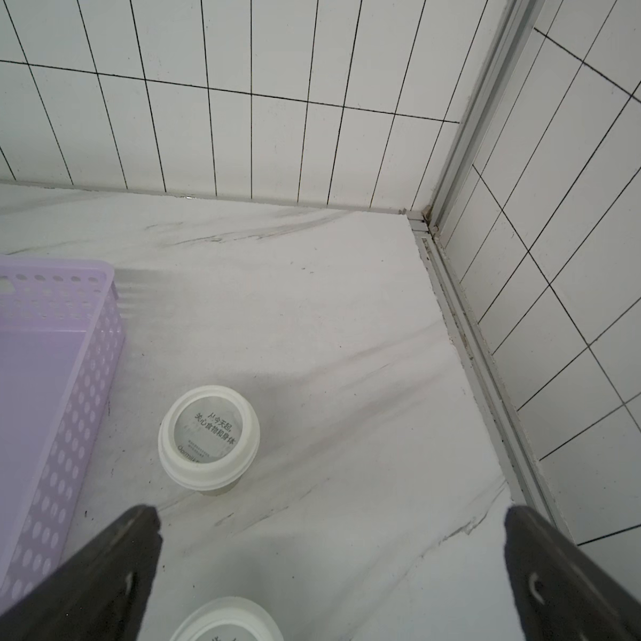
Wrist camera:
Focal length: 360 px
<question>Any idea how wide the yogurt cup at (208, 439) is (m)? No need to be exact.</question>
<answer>0.07 m</answer>
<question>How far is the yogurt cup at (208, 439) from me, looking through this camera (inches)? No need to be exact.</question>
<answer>11 in, roughly.</answer>
